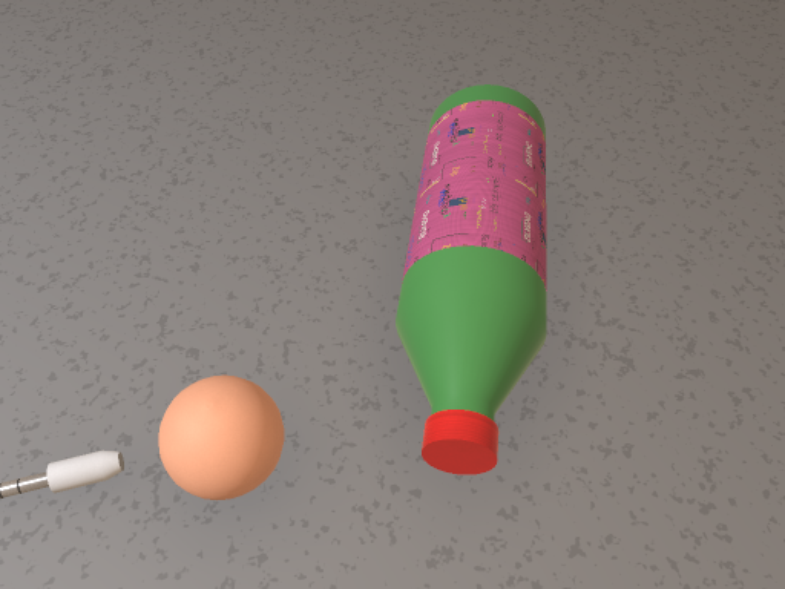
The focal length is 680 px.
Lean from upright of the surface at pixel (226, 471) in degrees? 27
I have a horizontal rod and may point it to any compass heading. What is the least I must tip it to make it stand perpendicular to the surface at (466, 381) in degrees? 63
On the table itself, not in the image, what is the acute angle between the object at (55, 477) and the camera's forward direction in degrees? 75
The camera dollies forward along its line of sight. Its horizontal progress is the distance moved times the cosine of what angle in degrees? 50
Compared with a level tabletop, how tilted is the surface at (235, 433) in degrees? 35
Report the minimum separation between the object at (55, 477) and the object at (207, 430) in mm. 25
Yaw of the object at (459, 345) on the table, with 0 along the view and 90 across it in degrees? 8
